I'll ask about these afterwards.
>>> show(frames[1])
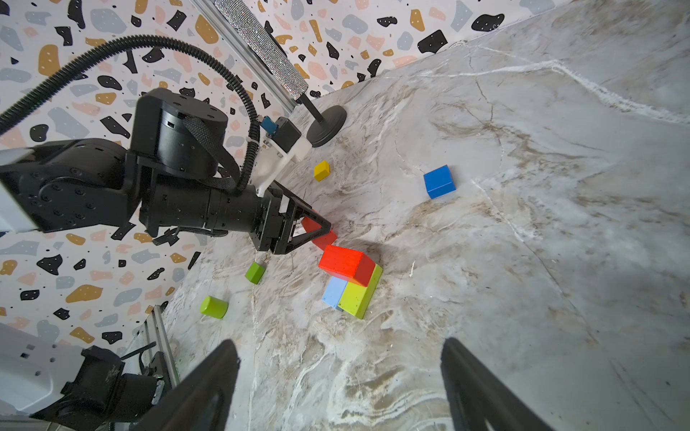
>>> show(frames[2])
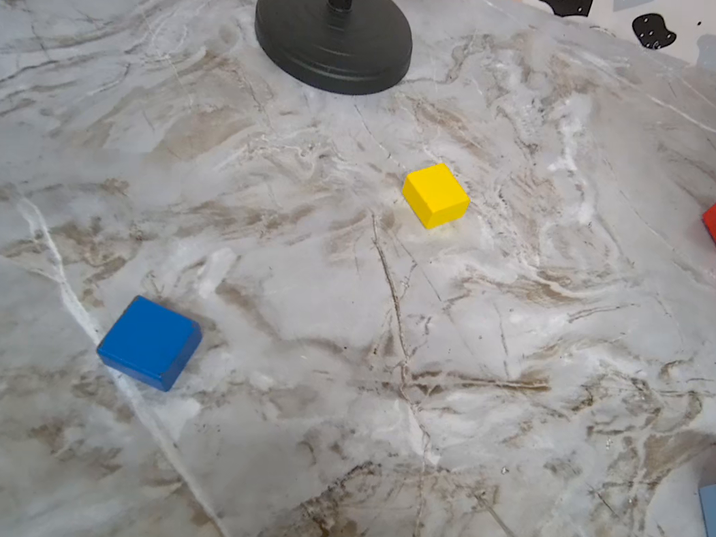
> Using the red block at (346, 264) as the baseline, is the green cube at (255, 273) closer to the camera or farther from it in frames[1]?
farther
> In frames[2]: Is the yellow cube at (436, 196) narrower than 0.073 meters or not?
yes
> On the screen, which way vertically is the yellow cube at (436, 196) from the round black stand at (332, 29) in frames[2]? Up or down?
down
